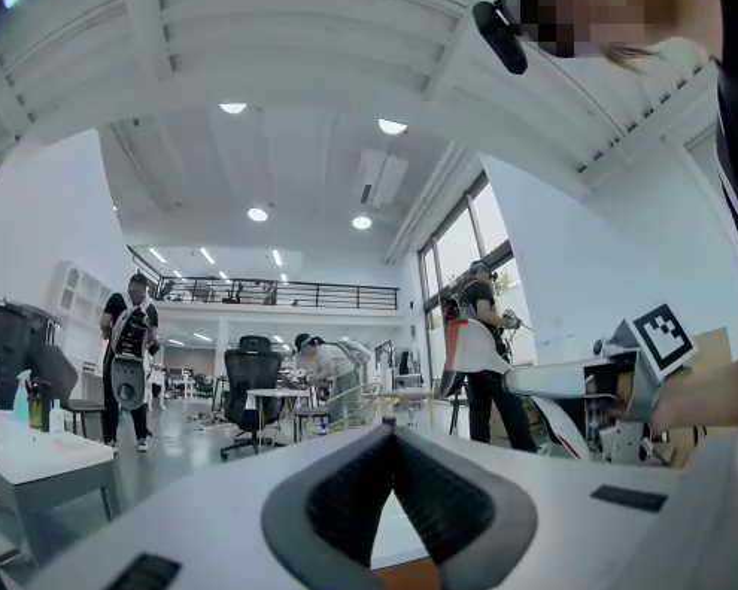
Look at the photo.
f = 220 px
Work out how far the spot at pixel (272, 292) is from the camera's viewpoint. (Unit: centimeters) approximately 650.0 centimeters
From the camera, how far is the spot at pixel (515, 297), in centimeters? approximately 310.1 centimeters
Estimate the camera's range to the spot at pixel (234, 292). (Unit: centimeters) approximately 625.8 centimeters
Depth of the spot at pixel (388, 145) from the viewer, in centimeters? approximately 448.7 centimeters
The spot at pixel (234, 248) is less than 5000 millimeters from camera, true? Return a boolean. false
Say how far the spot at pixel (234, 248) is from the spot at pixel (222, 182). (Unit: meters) approximately 2.443 meters
